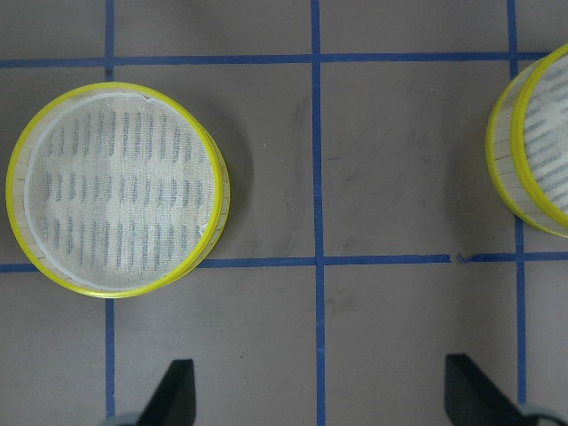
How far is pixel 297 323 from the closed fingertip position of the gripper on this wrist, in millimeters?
326

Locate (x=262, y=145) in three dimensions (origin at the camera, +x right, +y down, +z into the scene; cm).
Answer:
(-3.2, -7.6, 47.9)

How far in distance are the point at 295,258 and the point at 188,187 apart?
145mm

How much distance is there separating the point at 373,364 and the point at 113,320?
12.04 inches

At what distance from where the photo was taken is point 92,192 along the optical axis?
44.3 centimetres

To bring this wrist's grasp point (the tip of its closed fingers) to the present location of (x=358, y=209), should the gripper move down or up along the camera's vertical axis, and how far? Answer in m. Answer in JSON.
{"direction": "up", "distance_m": 0.062}

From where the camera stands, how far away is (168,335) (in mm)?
474

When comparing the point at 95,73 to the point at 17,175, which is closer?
the point at 17,175

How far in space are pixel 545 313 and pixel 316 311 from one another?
0.892 ft

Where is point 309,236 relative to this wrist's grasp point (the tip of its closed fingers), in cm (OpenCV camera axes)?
(1.2, -2.9, 32.0)

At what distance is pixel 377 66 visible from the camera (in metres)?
0.48

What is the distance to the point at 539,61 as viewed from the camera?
0.47 meters

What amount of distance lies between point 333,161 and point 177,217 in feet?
0.62

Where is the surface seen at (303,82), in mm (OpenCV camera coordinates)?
(16, -151, 481)

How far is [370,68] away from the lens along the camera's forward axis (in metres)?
0.48

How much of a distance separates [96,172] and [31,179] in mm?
63

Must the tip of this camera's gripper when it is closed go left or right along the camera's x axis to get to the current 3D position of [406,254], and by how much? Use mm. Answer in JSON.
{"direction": "right", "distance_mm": 127}

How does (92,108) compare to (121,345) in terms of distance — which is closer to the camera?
(92,108)

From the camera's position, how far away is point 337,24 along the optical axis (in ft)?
1.58

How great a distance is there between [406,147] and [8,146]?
18.21 inches

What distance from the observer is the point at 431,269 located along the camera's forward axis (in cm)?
48.2

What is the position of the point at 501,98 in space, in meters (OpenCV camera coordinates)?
(0.246, -0.130, 0.474)

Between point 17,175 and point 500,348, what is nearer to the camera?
point 17,175

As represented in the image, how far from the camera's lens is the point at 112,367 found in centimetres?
47.3

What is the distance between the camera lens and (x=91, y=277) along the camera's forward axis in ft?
1.43
